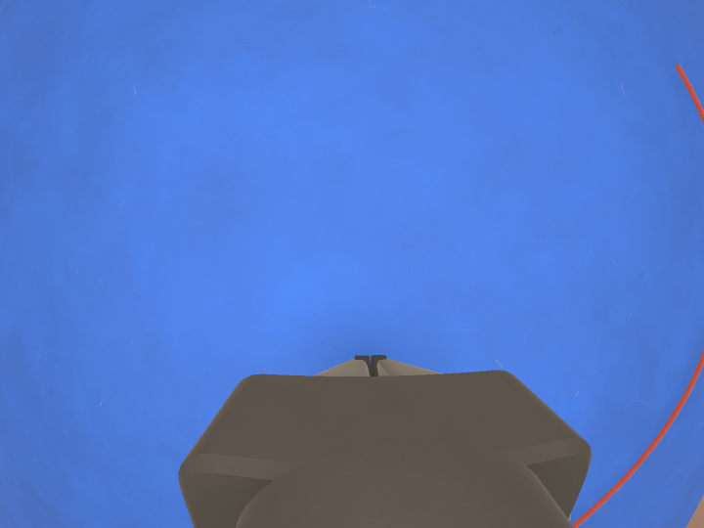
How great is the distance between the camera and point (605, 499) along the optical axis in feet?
0.557

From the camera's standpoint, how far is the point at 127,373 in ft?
0.539

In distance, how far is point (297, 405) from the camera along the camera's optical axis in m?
0.080

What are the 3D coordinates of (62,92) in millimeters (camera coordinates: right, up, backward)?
(-190, 113, -150)

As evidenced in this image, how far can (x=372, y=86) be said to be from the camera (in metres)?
0.153

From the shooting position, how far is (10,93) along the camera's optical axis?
14.9 cm

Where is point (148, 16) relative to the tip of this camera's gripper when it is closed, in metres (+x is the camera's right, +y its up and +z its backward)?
(-0.134, 0.204, 0.014)

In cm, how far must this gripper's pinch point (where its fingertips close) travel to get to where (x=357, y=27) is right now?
17.5

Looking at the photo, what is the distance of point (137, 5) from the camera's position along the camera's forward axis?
14.6 cm

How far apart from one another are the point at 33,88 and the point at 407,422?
300 millimetres

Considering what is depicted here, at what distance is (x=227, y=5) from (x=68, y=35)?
0.130 m

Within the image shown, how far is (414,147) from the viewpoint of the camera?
155mm

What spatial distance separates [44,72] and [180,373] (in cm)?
23.2

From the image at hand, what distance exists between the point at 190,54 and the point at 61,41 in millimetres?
127

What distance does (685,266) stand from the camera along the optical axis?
0.160 metres

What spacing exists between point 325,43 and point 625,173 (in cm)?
18.5

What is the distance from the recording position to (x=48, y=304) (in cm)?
16.1

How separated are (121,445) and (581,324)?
0.291 meters

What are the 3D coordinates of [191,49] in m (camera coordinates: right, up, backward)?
(-0.088, 0.118, -0.150)

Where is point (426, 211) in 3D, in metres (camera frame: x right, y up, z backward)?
(0.035, 0.024, -0.158)
